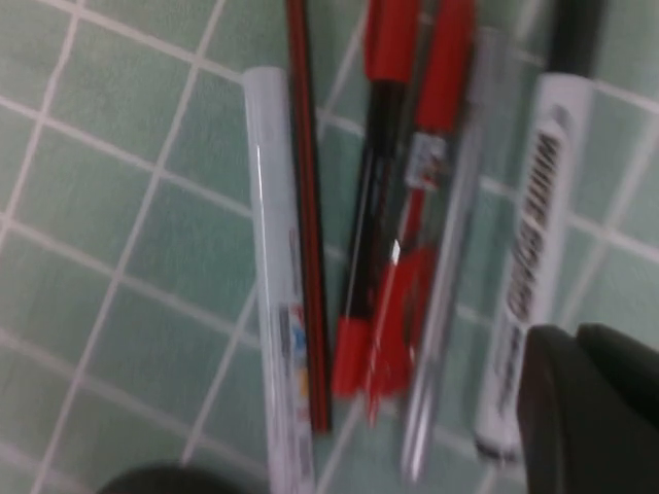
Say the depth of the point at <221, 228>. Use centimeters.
The depth is 21.8 cm.
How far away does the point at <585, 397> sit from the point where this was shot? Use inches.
Approximately 3.3 in.
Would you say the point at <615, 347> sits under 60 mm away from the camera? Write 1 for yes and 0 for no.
0
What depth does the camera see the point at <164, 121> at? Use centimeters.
About 21.8 cm.
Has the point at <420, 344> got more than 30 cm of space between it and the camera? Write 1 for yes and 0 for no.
0
